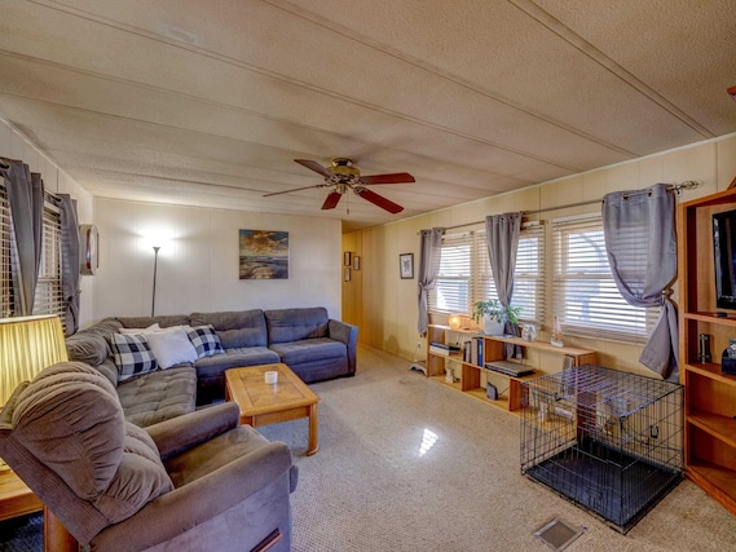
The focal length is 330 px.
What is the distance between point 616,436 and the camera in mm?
2771

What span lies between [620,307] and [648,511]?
1.53m

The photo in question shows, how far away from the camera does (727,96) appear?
1.82 m

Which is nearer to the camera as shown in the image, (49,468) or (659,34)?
(49,468)

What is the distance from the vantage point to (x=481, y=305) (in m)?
3.76

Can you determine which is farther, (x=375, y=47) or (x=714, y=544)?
(x=714, y=544)

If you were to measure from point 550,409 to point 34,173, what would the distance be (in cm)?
452

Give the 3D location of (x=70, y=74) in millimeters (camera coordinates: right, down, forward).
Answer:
(-1444, -979, 1556)

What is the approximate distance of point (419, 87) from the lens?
1699mm

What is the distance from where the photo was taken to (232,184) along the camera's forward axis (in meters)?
3.43

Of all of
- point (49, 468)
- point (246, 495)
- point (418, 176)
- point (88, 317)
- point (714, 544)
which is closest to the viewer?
point (49, 468)

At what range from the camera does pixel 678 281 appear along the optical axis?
91.8 inches

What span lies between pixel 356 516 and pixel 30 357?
5.93 ft

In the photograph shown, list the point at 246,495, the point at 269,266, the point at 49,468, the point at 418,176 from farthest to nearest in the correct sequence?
1. the point at 269,266
2. the point at 418,176
3. the point at 246,495
4. the point at 49,468

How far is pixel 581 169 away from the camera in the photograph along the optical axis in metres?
3.03

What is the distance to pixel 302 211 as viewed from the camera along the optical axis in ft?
16.0

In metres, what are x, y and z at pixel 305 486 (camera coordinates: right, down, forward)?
(-0.42, 1.40, 2.16)

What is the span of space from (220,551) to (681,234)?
3.25 m

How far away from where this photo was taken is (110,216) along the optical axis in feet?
13.4

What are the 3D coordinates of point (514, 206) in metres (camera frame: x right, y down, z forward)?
(1.66, -0.80, 3.73)

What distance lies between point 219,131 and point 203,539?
2.23m

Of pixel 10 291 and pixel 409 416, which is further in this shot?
pixel 409 416

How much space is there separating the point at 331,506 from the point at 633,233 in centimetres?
307
